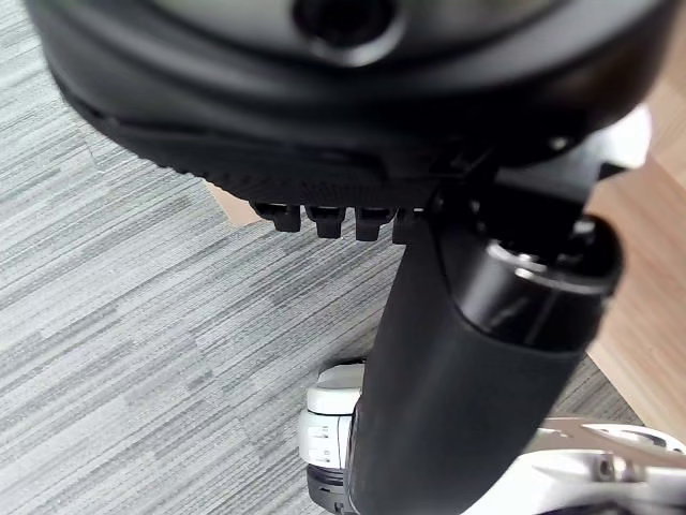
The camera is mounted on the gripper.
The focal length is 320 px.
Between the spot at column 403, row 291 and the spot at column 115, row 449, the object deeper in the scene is the spot at column 115, row 449.
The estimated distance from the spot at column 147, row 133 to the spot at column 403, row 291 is 5.6 cm.
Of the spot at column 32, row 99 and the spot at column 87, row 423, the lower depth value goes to the spot at column 87, row 423.
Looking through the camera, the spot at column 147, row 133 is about 6.0 cm away.
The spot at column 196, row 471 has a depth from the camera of 55.2 cm.
